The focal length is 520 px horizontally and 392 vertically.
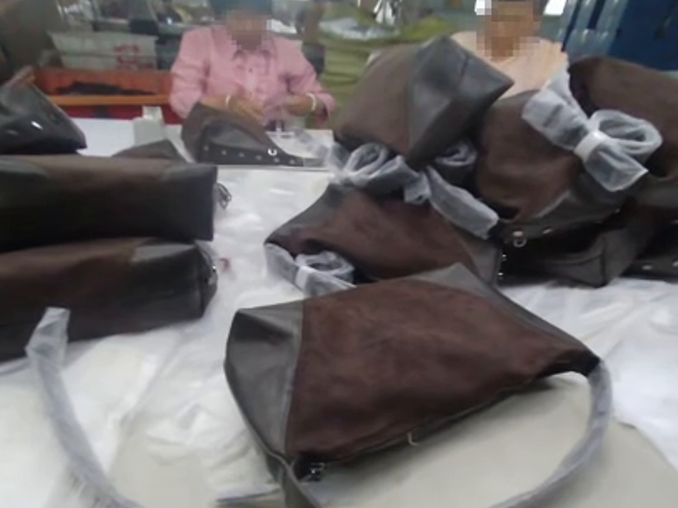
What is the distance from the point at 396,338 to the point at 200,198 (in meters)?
0.356

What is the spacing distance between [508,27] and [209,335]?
154.5 cm

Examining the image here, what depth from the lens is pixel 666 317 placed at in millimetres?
660

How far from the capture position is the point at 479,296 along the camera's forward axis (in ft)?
1.719

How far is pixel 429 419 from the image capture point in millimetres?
409

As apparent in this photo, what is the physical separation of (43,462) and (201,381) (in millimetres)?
162

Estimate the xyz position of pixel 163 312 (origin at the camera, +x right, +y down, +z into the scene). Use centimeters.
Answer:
(-19.5, 8.9, 58.1)

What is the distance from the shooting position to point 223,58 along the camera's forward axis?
5.613 feet

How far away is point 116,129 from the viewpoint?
1.323m

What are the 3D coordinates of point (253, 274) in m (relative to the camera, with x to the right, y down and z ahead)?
(-0.117, 0.041, 0.725)

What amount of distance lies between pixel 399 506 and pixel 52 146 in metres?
0.818

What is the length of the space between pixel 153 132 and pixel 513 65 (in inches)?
41.86

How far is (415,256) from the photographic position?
2.129 feet

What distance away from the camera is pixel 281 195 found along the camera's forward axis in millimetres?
1086

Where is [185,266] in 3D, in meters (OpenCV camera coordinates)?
(-0.166, 0.021, 0.578)

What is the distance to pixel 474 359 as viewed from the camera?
0.440m

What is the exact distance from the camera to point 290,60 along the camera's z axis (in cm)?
179.2

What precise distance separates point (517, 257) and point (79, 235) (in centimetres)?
53.6
